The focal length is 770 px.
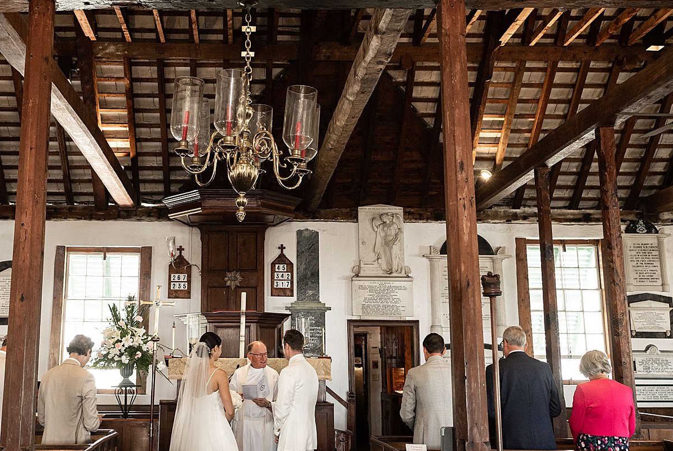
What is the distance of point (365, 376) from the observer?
43.9 feet

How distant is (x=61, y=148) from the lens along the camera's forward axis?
33.4 ft

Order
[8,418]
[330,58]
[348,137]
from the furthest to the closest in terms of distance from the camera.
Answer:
[330,58], [348,137], [8,418]

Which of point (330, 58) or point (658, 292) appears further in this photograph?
point (658, 292)

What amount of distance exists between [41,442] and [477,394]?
10.9 ft

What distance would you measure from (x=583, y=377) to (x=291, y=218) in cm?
494

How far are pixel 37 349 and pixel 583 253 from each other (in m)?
9.97

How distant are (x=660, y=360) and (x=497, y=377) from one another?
9107mm

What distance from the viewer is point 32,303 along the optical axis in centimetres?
384

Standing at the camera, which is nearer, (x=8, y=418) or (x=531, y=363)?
(x=8, y=418)

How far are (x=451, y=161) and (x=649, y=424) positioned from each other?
5628 mm

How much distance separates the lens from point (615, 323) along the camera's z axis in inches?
297

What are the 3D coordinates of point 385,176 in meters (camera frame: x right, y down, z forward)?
(0.70, -0.73, 11.50)

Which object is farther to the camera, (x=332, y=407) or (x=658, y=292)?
(x=658, y=292)

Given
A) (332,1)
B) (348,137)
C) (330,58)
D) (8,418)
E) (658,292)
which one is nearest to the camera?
(8,418)

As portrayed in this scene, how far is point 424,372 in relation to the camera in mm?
6407

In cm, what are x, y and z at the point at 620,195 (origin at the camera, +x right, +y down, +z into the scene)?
(427, -48, 1231)

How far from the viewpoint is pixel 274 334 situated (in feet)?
31.1

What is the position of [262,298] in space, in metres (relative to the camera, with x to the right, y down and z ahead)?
(-1.06, 1.03, 10.90)

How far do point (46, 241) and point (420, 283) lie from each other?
556cm

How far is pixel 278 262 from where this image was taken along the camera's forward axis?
1111cm

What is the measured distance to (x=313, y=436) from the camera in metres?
6.29

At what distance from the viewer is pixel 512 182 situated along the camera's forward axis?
365 inches
